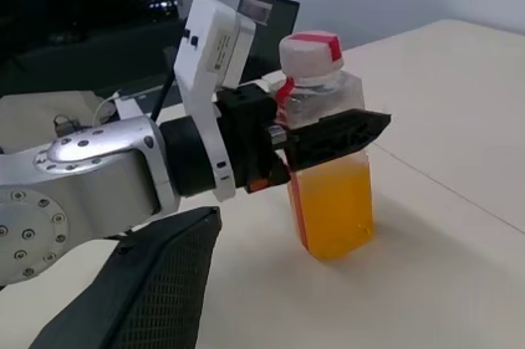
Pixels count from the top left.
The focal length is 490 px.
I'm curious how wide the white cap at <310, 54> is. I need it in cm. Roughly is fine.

4 cm

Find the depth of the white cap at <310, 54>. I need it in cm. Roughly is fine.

29 cm

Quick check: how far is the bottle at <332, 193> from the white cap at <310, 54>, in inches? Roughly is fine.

4 in

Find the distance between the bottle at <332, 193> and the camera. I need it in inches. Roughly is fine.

14 in

